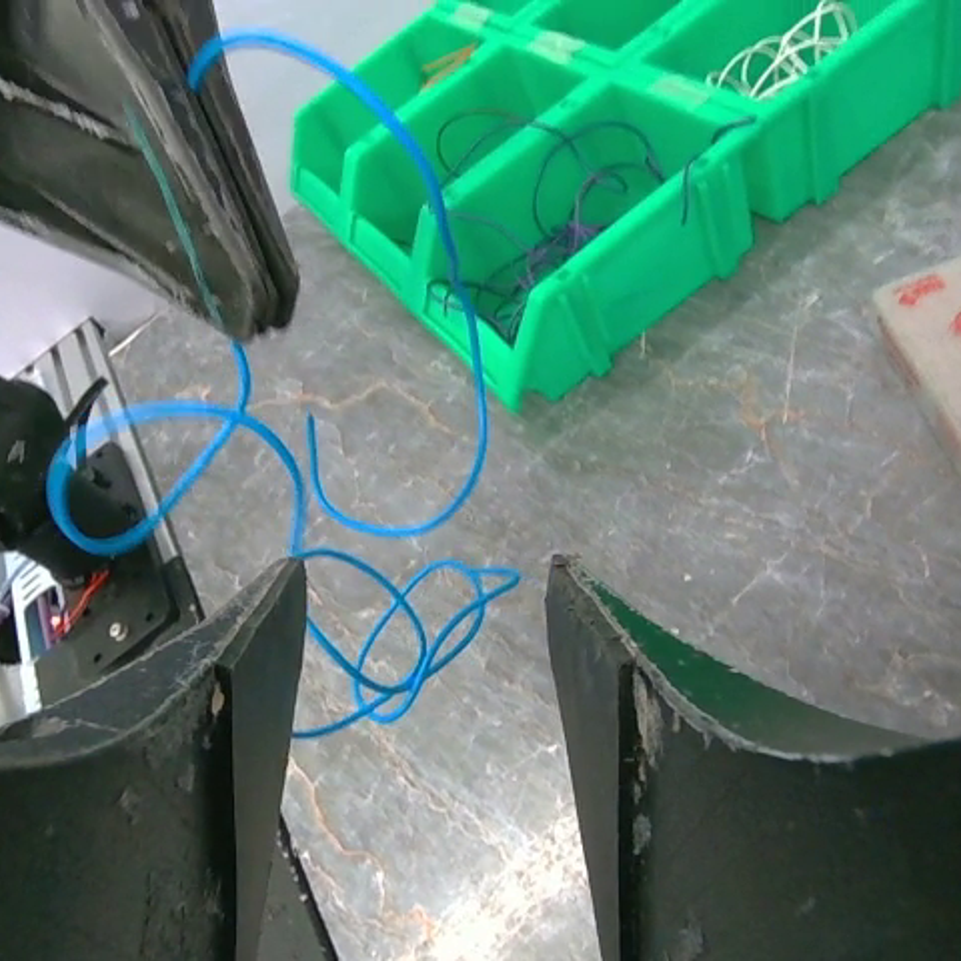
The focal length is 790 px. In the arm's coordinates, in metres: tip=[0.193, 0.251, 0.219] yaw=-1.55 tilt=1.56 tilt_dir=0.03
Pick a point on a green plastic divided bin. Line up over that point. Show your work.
Green plastic divided bin: pixel (555, 65)
Going straight down, the gripper lands at: (649, 836)
Error right in the picture ≈ 0.040 m, ignoring height (the point only appears left of the landing spot because of the viewpoint)
Error up in the picture ≈ 0.428 m
Picture right, in the arm's axes = (cos(yaw), sin(yaw)) = (cos(-1.55), sin(-1.55)) = (0.021, -1.000)
Picture up, in the arm's axes = (-sin(yaw), cos(yaw)) = (1.000, 0.021)
Move = error right * picture right + error up * picture up = 0.040 * (0.021, -1.000) + 0.428 * (1.000, 0.021) = (0.429, -0.031) m
Target = tip + move = (0.193, 0.251) + (0.429, -0.031) = (0.622, 0.220) m
Distance to move = sqrt(0.429^2 + (-0.031)^2) = 0.430 m
Lined up to begin with (within 0.02 m)? 0.430 >= 0.02, so no
